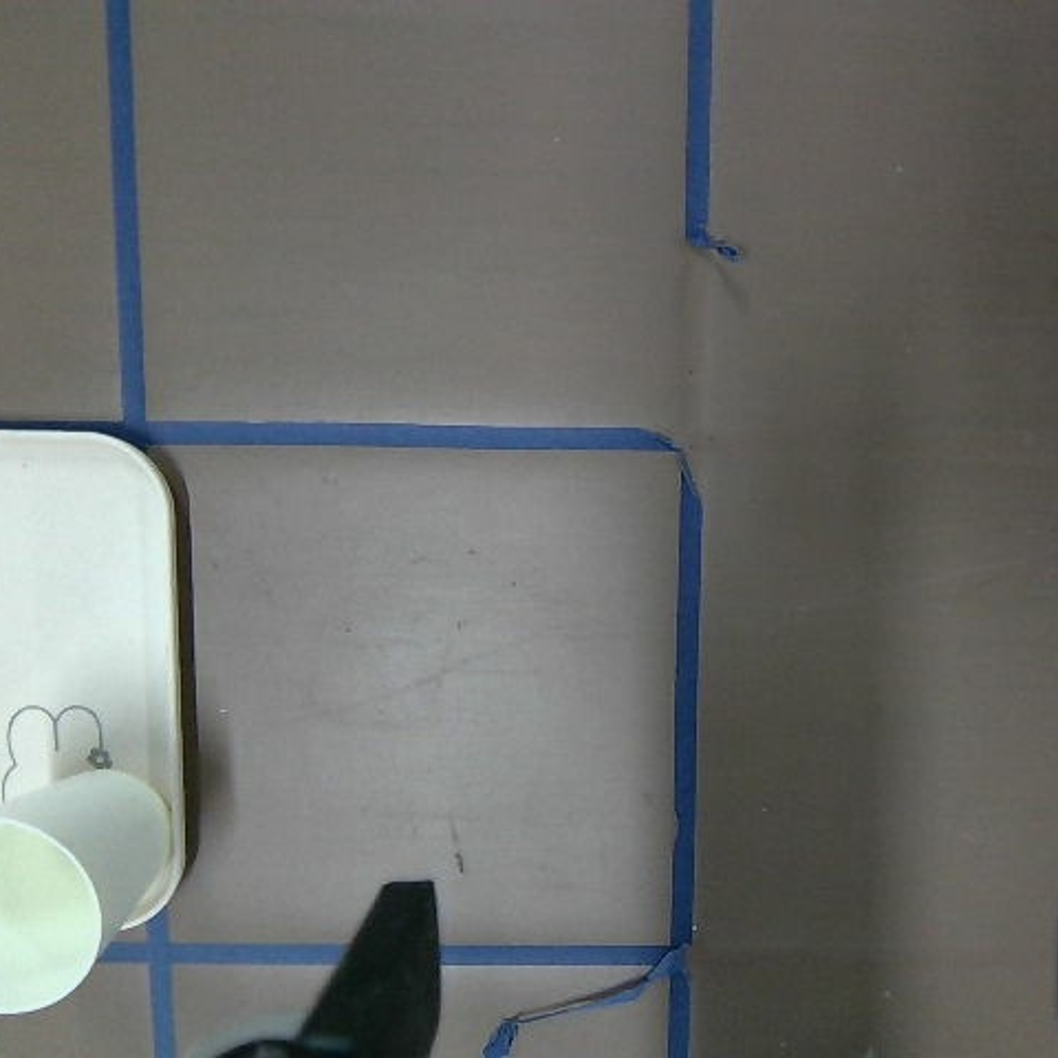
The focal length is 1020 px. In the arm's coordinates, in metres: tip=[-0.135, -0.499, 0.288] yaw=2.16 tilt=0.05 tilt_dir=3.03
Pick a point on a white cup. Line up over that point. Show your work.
White cup: at (69, 854)
Going straight down, the gripper lands at: (692, 612)
Error right in the image ≈ -0.236 m
Error up in the image ≈ -0.073 m
Image right, in the arm's axes = (cos(yaw), sin(yaw)) = (cos(2.16), sin(2.16)) = (-0.556, 0.831)
Image up, in the arm's axes = (-sin(yaw), cos(yaw)) = (-0.831, -0.556)
Move = error right × image right + error up × image up = -0.236 × (-0.556, 0.831) + (-0.073) × (-0.831, -0.556) = (0.192, -0.156) m
Target = tip + move = (-0.135, -0.499) + (0.192, -0.156) = (0.057, -0.655) m
Length of the move = √(0.192² + (-0.156)²) = 0.247 m
Lined up to begin with (within 0.02 m)? 0.247 ≥ 0.02, so no
